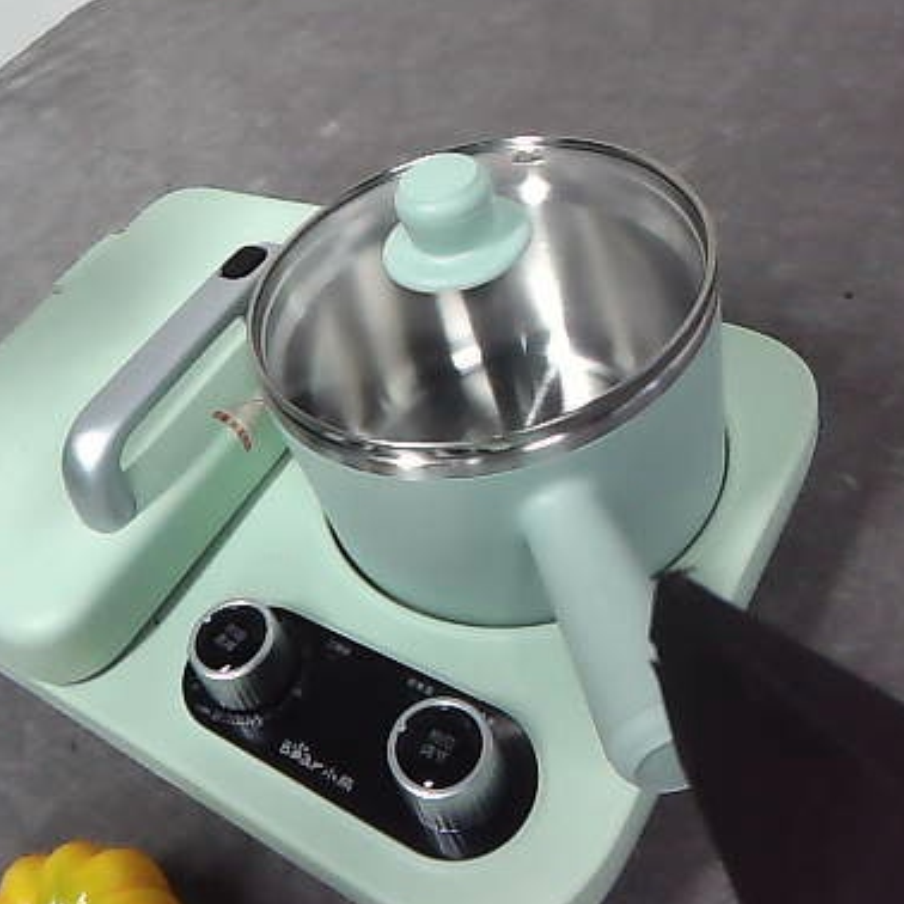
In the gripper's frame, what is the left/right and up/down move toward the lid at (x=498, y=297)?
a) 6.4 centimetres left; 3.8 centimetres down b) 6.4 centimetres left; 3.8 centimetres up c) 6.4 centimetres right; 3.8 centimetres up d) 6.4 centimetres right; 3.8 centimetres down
d)
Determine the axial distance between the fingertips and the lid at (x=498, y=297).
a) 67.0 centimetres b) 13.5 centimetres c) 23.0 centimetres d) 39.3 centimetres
c)
